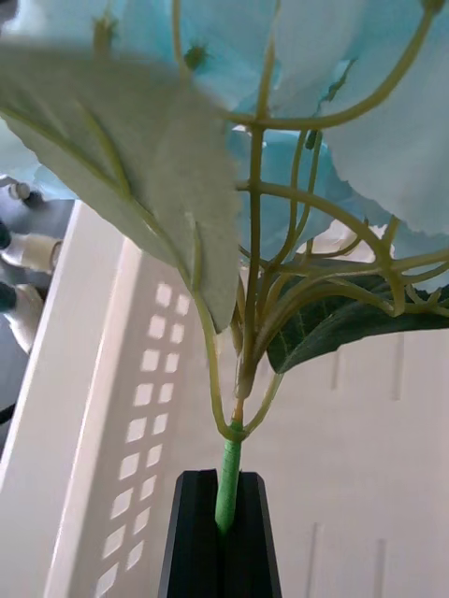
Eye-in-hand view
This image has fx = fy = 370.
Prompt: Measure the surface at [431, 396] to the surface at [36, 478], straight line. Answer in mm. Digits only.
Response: 360

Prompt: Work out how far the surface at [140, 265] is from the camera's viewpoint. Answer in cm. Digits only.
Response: 24.8

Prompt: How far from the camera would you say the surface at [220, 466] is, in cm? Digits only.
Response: 30.4

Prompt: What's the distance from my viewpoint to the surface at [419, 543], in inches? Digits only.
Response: 10.7

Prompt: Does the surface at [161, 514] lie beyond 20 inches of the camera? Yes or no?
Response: No.

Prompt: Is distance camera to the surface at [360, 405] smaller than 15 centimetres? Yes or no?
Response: No.

